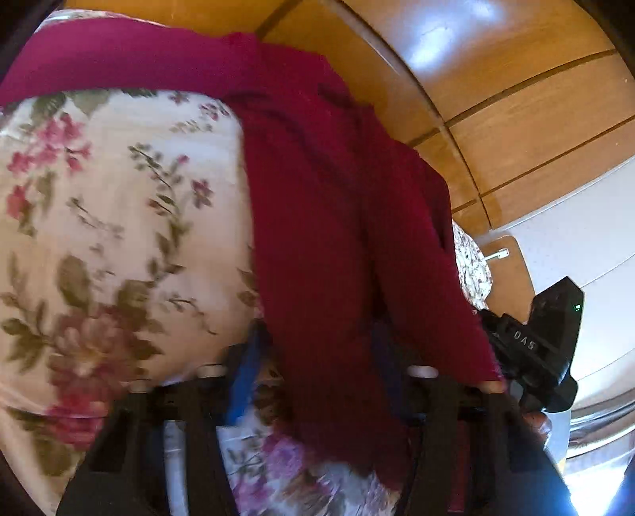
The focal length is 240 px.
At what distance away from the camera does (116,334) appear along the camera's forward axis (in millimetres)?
71

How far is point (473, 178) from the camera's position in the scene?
0.565 m

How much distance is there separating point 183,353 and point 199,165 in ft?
0.350

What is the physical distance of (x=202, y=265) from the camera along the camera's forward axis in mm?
109

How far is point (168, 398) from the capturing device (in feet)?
0.187

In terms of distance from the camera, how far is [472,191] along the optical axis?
2.038 ft

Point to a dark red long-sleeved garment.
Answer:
(325, 206)

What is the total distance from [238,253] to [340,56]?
356mm

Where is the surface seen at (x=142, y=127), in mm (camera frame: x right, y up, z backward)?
(-105, 84, -101)

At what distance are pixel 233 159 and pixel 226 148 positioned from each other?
1.2 cm

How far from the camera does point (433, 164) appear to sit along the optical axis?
517 millimetres

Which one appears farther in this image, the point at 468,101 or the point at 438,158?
the point at 438,158

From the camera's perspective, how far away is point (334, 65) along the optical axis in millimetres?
286

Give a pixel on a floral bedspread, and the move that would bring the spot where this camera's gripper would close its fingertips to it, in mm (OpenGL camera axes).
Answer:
(118, 222), offset (-92, 55, 46)

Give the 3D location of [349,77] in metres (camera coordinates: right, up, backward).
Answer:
(0.053, 0.307, -0.308)

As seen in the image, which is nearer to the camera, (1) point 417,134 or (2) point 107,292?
(2) point 107,292

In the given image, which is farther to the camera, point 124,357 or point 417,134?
point 417,134

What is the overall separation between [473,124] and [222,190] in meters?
0.544

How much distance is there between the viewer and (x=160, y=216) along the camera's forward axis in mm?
100
